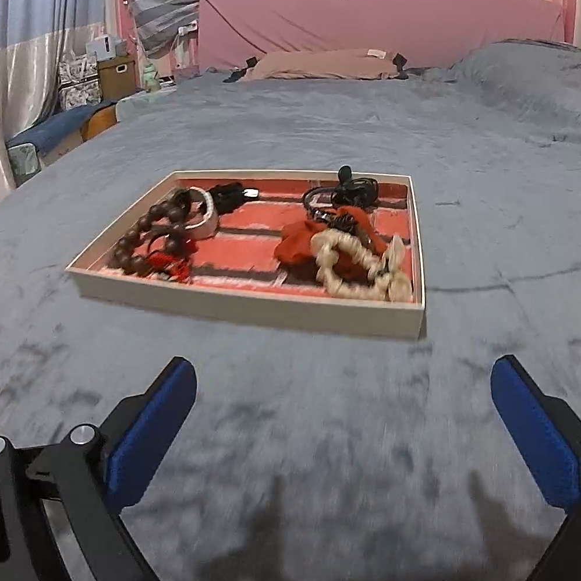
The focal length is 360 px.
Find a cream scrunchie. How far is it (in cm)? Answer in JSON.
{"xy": [390, 284], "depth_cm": 26.4}
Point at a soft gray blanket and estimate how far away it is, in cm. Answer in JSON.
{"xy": [341, 489], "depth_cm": 17.2}
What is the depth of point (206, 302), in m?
0.266
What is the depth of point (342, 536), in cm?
14.9
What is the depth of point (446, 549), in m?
0.138
